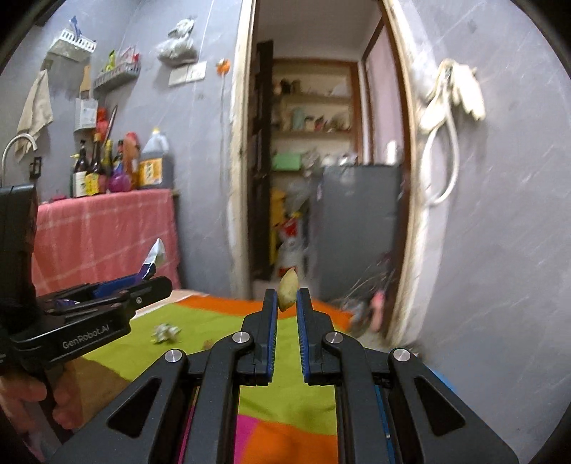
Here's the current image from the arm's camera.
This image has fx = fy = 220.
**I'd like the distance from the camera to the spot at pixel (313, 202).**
Estimated at 54.3 in.

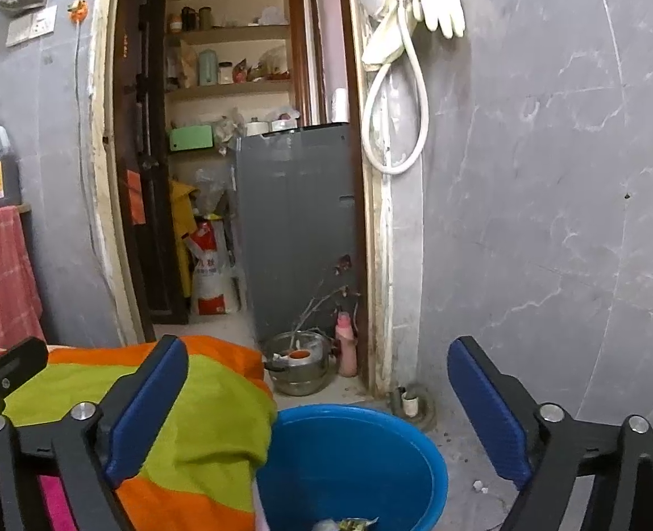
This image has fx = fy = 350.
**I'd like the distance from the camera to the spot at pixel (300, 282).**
Estimated at 51.0 in.

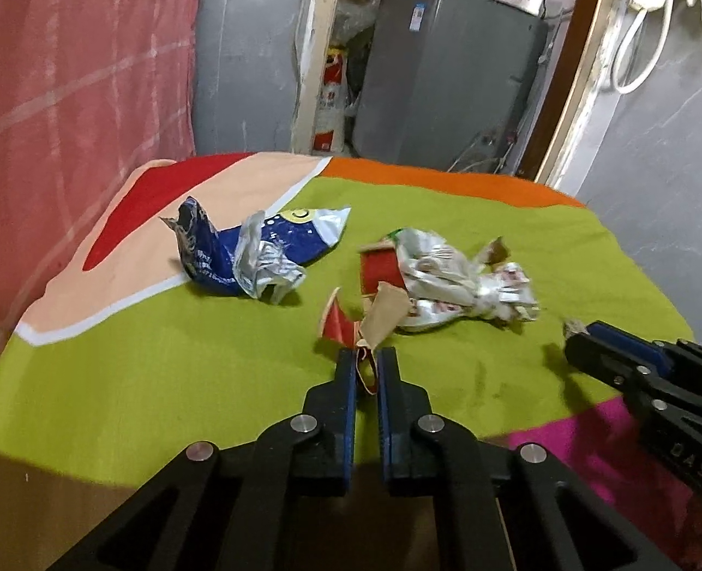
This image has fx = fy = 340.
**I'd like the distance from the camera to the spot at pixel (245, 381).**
Estimated at 4.9 in.

